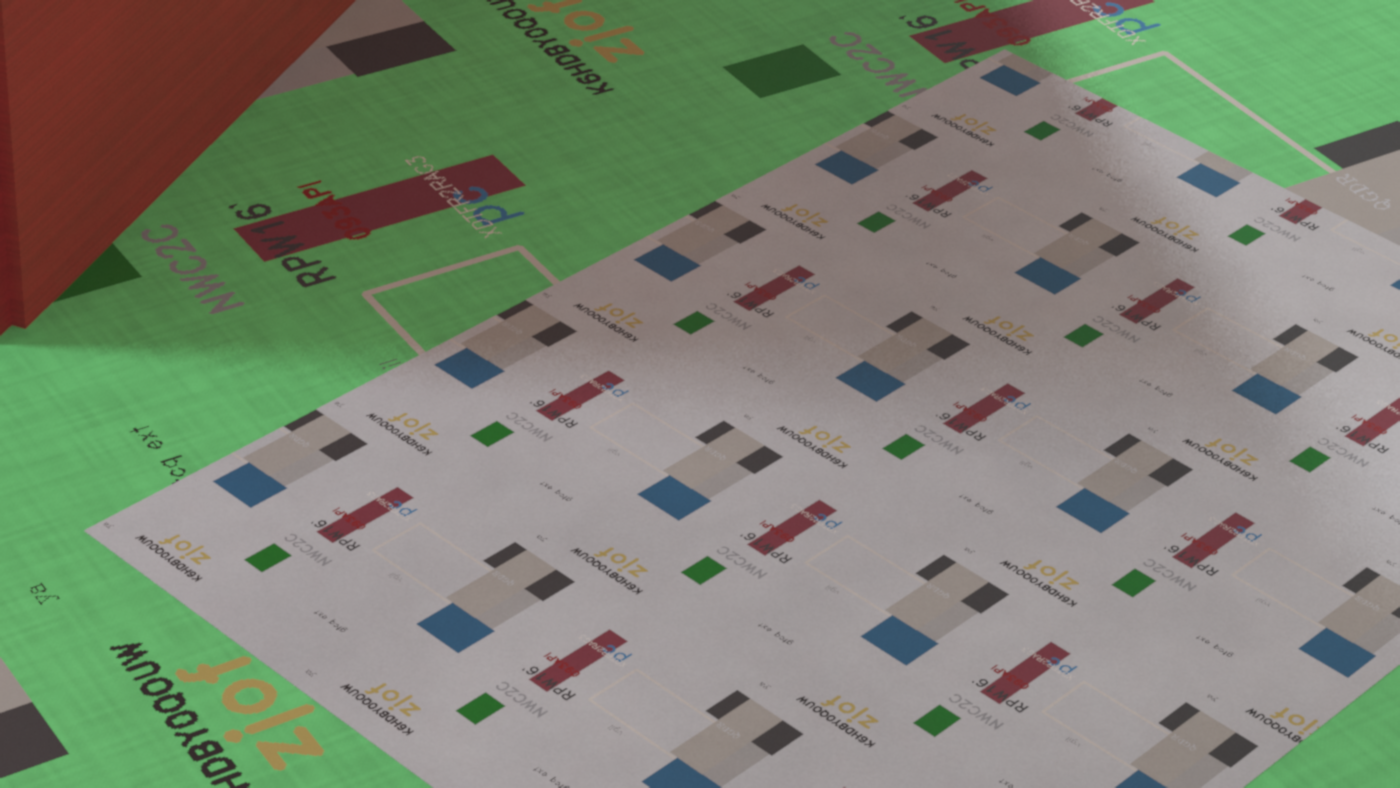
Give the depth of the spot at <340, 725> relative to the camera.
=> 0.65 meters
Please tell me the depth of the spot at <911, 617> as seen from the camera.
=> 0.68 meters
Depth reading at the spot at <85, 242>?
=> 0.76 meters
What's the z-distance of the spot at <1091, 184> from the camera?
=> 0.82 meters
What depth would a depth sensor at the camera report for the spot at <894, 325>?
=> 0.76 meters
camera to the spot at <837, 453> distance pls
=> 0.72 meters
